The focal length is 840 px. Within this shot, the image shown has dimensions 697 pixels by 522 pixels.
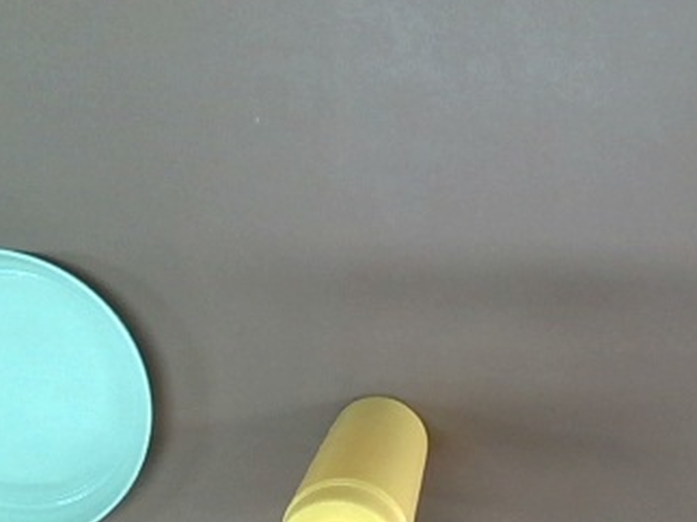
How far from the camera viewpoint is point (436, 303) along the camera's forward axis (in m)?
0.535

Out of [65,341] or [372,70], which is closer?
[372,70]

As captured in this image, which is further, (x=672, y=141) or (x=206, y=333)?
(x=206, y=333)

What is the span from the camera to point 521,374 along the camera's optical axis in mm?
532

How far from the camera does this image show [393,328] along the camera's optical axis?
542mm

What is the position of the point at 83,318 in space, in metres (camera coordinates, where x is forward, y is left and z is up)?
(0.567, 0.168, -0.038)

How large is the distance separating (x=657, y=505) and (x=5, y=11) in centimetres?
51.9

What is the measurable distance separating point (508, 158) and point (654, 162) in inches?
3.58

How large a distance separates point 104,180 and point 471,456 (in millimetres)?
295

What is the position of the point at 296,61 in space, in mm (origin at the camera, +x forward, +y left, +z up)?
(529, 29, 121)

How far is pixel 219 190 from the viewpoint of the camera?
21.59 inches

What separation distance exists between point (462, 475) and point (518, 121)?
0.234 metres

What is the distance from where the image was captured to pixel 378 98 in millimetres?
524

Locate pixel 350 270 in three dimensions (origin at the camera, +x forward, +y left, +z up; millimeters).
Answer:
(541, -3, -7)

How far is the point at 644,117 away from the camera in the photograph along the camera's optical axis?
1.633 feet

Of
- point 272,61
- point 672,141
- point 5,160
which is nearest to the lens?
point 672,141

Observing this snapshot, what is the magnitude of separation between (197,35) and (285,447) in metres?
0.268

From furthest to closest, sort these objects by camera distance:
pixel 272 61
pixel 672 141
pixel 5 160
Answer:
1. pixel 5 160
2. pixel 272 61
3. pixel 672 141

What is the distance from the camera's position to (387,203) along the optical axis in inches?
20.94

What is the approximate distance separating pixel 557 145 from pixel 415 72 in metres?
0.098

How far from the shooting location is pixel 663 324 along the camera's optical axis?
0.512 metres

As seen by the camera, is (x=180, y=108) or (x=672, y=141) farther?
(x=180, y=108)

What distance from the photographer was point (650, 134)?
1.634 ft
